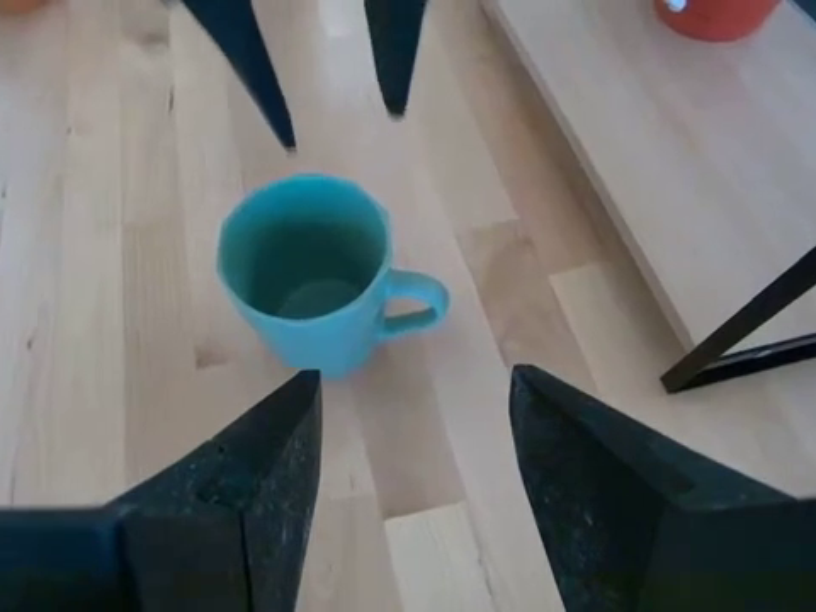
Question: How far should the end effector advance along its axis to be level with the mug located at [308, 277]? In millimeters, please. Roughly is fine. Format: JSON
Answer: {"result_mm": 249}

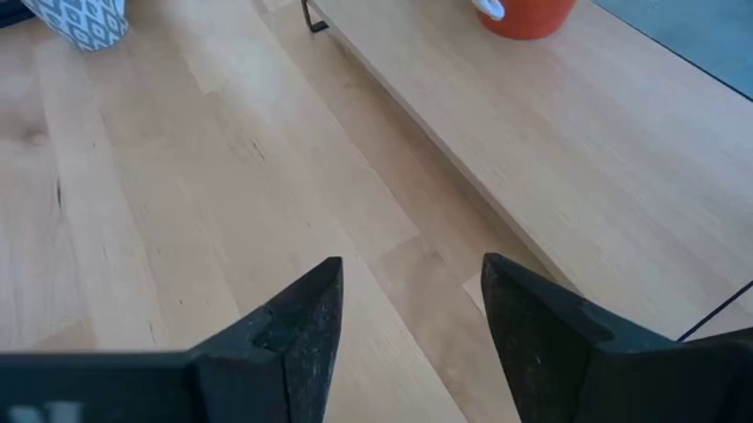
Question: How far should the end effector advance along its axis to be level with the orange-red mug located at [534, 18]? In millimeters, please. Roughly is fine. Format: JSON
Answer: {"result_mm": 240}

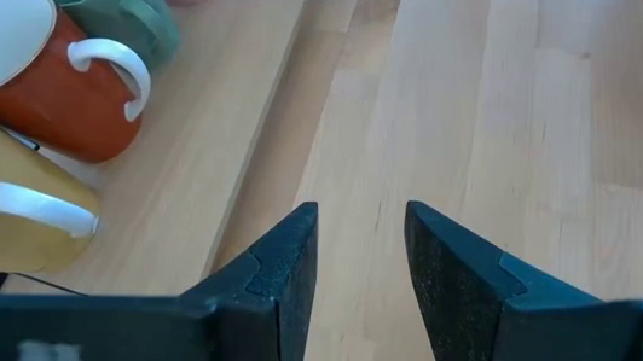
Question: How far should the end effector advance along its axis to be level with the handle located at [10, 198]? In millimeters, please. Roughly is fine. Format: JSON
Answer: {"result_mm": 90}

